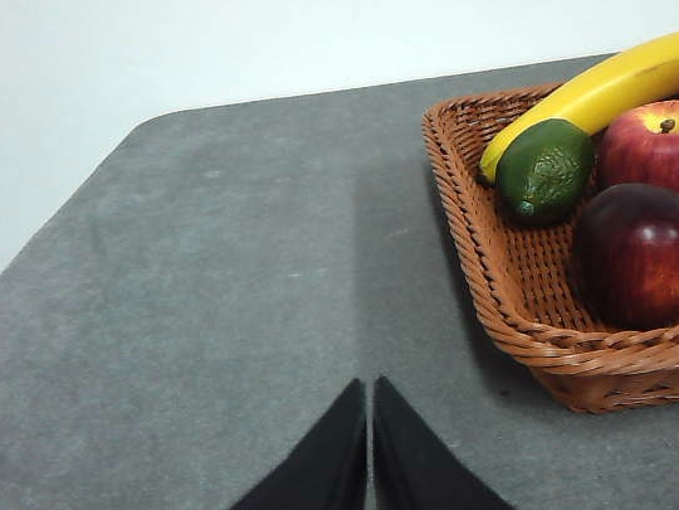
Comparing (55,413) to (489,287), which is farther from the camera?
(55,413)

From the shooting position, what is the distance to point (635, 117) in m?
0.323

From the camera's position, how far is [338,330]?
324 millimetres

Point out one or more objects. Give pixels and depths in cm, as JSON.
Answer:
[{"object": "wicker basket", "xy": [612, 359], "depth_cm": 19.7}, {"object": "apple", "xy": [665, 150], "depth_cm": 29.6}, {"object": "bare worktop", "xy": [237, 283], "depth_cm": 37.9}, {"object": "plum", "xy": [640, 253], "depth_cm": 24.8}]

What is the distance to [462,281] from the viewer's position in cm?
34.4

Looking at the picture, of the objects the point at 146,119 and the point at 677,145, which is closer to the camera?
the point at 677,145

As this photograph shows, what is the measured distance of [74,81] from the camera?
0.706 m

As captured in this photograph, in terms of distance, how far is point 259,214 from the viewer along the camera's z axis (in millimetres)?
457

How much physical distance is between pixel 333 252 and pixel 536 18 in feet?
1.497

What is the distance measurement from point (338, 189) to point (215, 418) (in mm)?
242

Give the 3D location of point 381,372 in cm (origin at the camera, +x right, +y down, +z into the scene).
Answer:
(2.2, 6.0, 29.1)

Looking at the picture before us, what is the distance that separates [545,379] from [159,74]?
61.1 centimetres

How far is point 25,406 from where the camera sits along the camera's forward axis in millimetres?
311

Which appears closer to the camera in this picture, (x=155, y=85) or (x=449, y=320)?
(x=449, y=320)

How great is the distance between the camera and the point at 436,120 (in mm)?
406

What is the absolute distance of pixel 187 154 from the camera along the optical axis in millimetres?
598

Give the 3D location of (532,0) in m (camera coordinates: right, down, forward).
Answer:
(0.224, -0.295, 0.657)

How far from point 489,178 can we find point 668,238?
171 mm
